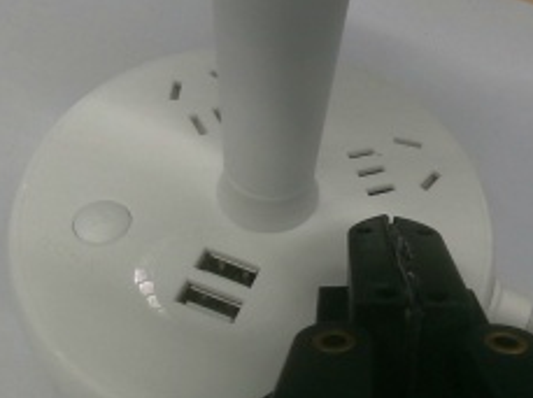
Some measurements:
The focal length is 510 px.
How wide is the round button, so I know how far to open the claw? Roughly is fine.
around 13 millimetres
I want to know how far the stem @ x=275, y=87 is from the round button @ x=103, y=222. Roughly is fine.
around 63 millimetres
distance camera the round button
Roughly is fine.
around 114 millimetres
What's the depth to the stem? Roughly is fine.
around 73 millimetres
